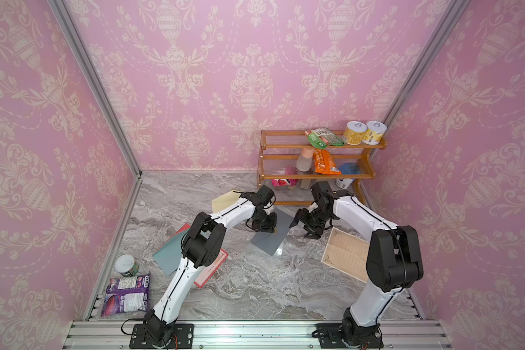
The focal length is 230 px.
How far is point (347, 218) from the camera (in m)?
0.630
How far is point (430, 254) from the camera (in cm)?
81.3
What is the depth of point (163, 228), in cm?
101.5
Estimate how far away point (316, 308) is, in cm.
80.9
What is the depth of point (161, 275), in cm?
88.5
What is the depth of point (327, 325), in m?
0.766
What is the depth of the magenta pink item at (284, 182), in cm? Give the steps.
Actual span ~ 11.6 cm
Endpoints: (271, 182), (296, 182)
Span in pixels = 296 - 271 = 25 px
Depth = focal length * actual span / span in pixels = 230 * 11.6 / 25 = 106.7 cm
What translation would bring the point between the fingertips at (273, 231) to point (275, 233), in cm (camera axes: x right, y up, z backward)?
1.0, -0.6, -0.4
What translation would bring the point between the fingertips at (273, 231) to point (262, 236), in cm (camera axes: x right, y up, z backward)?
-5.0, -1.8, 1.1
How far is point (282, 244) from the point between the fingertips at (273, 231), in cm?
6.4
